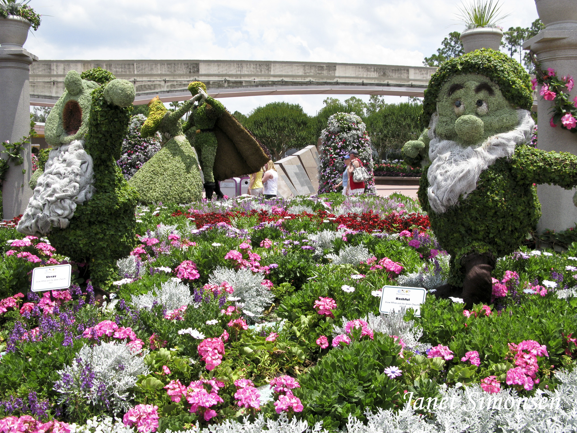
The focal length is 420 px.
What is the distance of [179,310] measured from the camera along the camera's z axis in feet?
9.37

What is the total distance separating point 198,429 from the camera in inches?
74.2

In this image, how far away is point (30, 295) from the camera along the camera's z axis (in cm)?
300

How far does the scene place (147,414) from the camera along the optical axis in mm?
1954

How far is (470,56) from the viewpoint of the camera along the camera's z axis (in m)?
3.14

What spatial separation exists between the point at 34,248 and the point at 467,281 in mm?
3758

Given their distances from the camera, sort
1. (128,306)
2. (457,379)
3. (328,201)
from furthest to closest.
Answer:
(328,201), (128,306), (457,379)

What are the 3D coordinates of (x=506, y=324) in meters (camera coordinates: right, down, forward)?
(1.30, 0.64, 2.53)

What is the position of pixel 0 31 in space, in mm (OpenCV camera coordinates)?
(-4981, -3197, 7320)

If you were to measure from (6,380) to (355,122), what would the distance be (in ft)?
33.8

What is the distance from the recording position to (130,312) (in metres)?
2.84

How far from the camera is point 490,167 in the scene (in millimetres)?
2996

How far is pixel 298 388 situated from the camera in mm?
2094

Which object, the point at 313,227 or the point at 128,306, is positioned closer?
the point at 128,306

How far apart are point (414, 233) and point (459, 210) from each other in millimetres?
1855

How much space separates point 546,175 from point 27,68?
27.6ft

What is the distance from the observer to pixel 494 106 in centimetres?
310

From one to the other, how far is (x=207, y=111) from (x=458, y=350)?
6724 mm

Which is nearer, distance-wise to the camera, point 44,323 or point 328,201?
point 44,323

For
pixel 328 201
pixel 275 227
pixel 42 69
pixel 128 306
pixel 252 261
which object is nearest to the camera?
pixel 128 306

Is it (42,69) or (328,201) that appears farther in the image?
(42,69)

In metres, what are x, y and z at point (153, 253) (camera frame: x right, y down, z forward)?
(-1.45, 0.40, 4.53)

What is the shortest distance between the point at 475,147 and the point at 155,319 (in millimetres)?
2517
